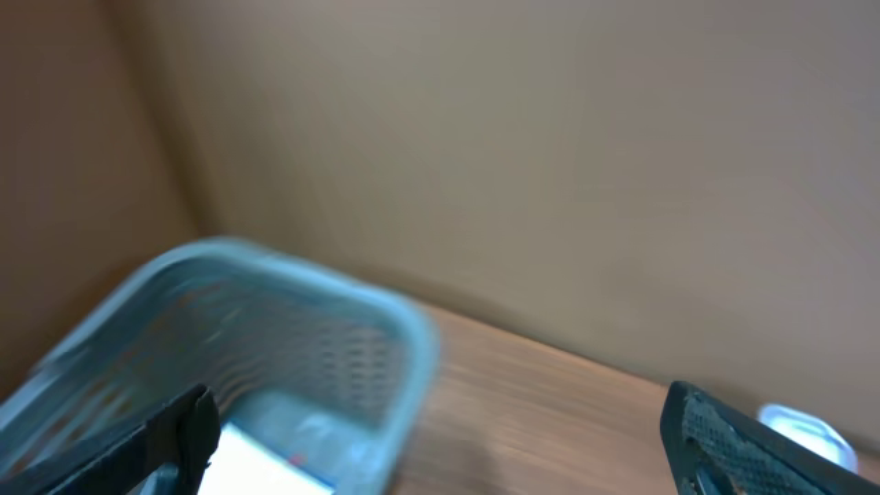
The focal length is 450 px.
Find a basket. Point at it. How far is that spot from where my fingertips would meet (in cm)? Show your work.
Where the fingertips would meet: pixel (436, 406), depth: about 9.5 cm
Basket: pixel (234, 318), depth: about 50.2 cm
Forward = object depth - fingertip depth = 50.2 - 9.5 = 40.7 cm
Right of the fingertips: about -23.2 cm
Down from the fingertips: about 4.5 cm
Total distance = sqrt(forward^2 + right^2 + down^2) = sqrt(40.7^2 + (-23.2)^2 + 4.5^2) = 47.1 cm
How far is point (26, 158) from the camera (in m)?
0.556
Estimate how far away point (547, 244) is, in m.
0.596
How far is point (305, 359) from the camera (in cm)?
50.8
